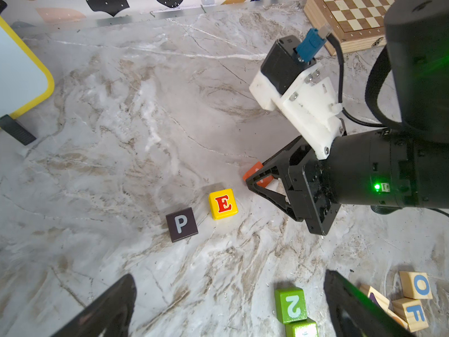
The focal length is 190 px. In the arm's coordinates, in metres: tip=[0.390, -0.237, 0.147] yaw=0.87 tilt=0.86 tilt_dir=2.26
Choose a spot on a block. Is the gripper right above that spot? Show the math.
Block: at (290, 302)
Going straight down, the gripper lands at: (207, 267)
Gap right in the picture ≈ 0.091 m
Gap up in the picture ≈ -0.034 m
Picture right, in the arm's axes = (cos(yaw), sin(yaw)) = (cos(0.87), sin(0.87)) = (0.645, 0.764)
Picture up, in the arm's axes = (-sin(yaw), cos(yaw)) = (-0.764, 0.645)
Move = gap right * picture right + gap up * picture up = 0.091 * (0.645, 0.764) + (-0.034) * (-0.764, 0.645) = (0.085, 0.048) m
New position = tip + move = (0.390, -0.237) + (0.085, 0.048) = (0.475, -0.189) m
Distance to move = sqrt(0.085^2 + 0.048^2) = 0.098 m
Lined up (within 0.02 m)? 0.098 >= 0.02, so no
